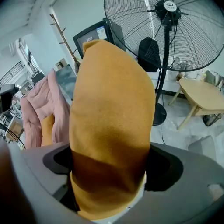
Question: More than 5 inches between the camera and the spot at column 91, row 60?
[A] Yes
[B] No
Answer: B

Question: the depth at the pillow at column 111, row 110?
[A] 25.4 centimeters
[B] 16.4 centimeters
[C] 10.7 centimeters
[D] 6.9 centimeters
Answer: D

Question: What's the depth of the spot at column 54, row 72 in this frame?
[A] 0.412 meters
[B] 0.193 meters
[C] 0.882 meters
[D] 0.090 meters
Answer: A

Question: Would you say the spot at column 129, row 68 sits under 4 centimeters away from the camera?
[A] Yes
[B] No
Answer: B

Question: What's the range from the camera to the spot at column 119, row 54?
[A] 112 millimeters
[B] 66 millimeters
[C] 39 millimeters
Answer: B

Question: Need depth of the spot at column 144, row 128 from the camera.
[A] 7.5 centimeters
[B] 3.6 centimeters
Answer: A

